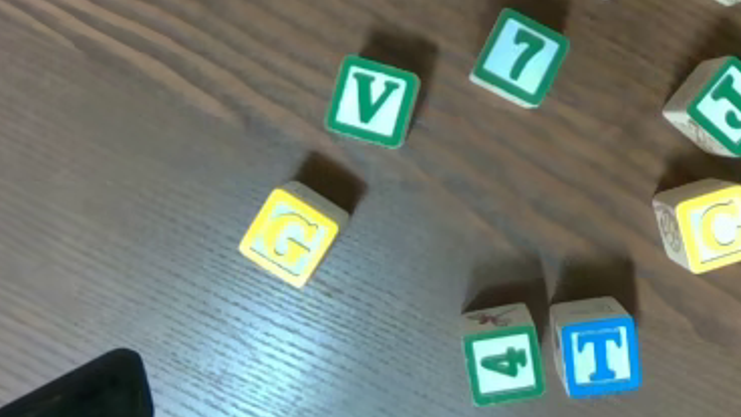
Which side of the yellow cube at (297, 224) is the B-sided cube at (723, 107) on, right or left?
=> right
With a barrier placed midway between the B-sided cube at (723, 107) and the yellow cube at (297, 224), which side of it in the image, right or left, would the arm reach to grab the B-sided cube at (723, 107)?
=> right
